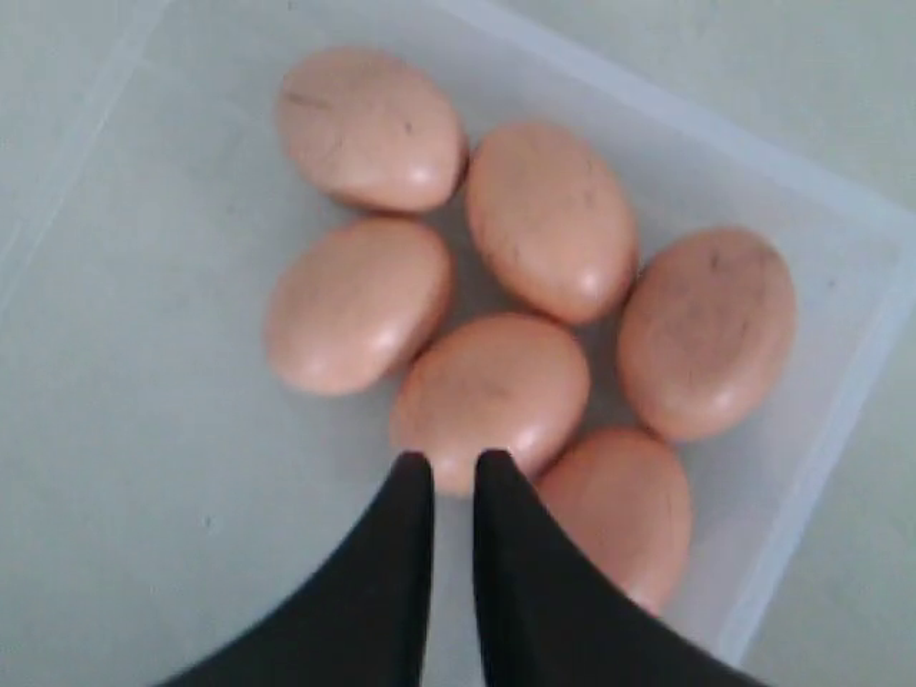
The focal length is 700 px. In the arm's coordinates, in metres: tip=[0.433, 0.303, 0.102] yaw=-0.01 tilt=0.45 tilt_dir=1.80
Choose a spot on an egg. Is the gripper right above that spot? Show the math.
Egg: at (490, 400)
Where the gripper would land: (474, 459)
Error right in the picture ~ 0.004 m
Error up in the picture ~ 0.015 m
Picture right, in the arm's axes = (cos(yaw), sin(yaw)) = (cos(-0.01), sin(-0.01)) = (1.000, -0.010)
Picture up, in the arm's axes = (-sin(yaw), cos(yaw)) = (0.010, 1.000)
Move = error right * picture right + error up * picture up = 0.004 * (1.000, -0.010) + 0.015 * (0.010, 1.000) = (0.004, 0.015) m
Goal = tip + move = (0.433, 0.303) + (0.004, 0.015) = (0.437, 0.318) m
Distance to move = sqrt(0.004**2 + 0.015**2) = 0.016 m
Lined up (within 0.02 m)? 0.016 < 0.02, so yes
